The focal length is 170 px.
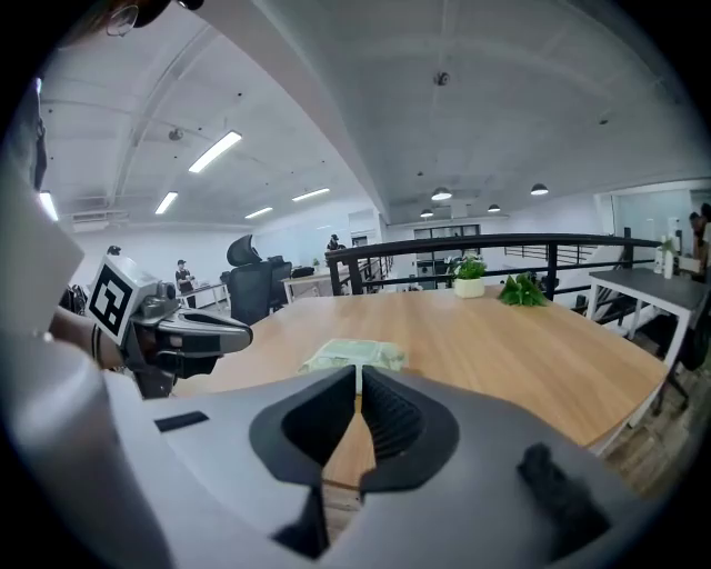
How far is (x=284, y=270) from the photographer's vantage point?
2.69 metres

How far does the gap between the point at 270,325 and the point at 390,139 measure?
4035 millimetres

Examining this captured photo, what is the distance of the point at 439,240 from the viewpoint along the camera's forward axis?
90.2 cm

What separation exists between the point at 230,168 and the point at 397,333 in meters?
5.03

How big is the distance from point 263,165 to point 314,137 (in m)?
1.52

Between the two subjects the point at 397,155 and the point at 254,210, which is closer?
the point at 397,155

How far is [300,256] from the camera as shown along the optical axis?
5.75 metres

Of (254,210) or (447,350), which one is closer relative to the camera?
(447,350)

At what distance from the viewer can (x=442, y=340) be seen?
380 millimetres

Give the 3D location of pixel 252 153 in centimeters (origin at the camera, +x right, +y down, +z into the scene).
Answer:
(-234.6, -287.7, 279.4)

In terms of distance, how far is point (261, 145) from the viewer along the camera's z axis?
2611 millimetres

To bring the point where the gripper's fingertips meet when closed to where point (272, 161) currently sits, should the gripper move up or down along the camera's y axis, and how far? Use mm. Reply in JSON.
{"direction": "up", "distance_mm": 3022}

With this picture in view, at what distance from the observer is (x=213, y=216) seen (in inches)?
173.59

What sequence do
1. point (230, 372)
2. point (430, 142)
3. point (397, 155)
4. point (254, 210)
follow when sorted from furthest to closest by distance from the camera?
1. point (254, 210)
2. point (397, 155)
3. point (430, 142)
4. point (230, 372)

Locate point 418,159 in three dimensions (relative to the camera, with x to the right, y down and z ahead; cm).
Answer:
(149.0, -310.7, 350.2)

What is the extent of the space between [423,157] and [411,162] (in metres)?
0.35

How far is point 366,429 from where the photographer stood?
0.620ft

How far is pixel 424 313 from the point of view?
0.55 m

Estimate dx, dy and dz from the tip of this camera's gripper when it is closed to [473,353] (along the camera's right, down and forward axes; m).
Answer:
(0.254, 0.098, 0.196)

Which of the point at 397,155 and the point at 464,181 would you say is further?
the point at 464,181

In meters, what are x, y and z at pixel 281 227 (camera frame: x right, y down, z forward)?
(-2.861, -2.096, 5.741)

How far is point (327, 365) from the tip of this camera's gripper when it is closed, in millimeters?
183

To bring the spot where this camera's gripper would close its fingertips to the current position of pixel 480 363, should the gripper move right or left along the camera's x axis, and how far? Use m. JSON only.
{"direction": "right", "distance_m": 0.247}

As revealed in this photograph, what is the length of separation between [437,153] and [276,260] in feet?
14.28

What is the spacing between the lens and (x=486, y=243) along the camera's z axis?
0.85 meters

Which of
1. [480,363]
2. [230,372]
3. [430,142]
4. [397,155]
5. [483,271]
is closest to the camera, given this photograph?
[480,363]

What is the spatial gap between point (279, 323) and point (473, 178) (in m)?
6.01
